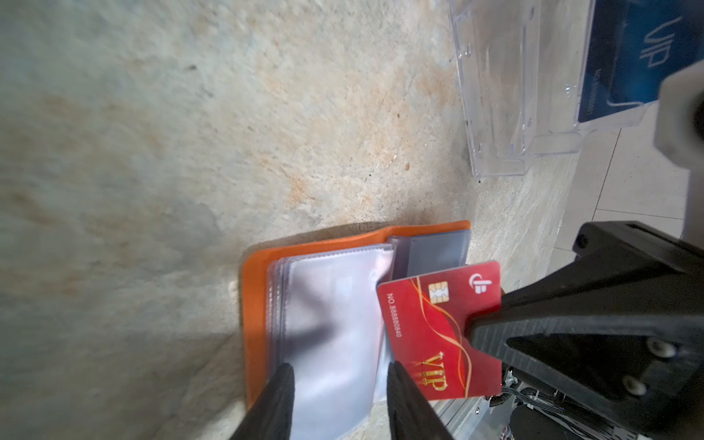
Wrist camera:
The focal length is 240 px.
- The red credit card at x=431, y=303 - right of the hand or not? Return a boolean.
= True
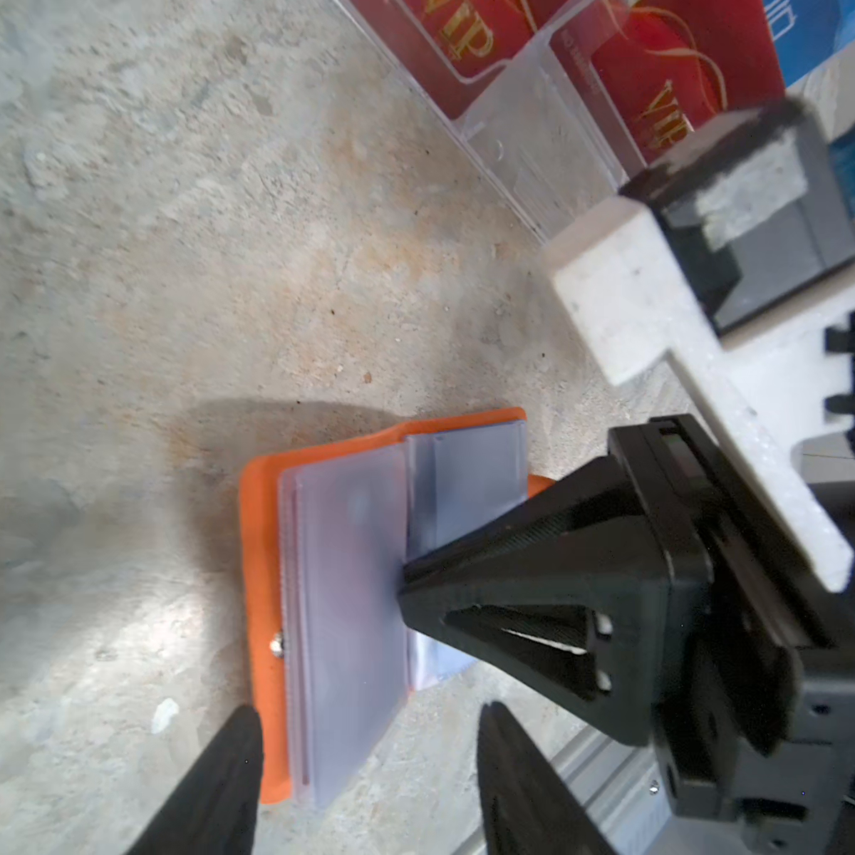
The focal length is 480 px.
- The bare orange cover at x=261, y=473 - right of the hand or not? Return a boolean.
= False
